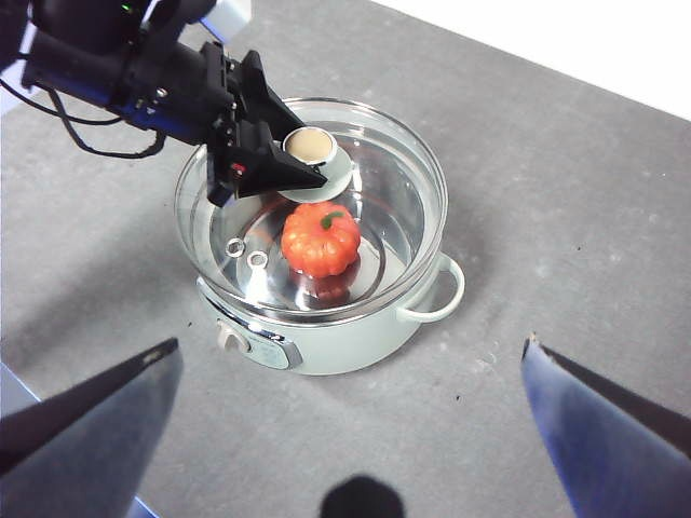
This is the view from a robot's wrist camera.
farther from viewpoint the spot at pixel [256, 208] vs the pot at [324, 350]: The spot at pixel [256, 208].
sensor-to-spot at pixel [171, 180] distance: 659 mm.
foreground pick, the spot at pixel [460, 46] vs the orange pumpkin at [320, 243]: The orange pumpkin at [320, 243].
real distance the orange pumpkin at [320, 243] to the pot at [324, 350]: 105 mm.
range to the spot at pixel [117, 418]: 96 mm.
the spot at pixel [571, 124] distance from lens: 688 mm.
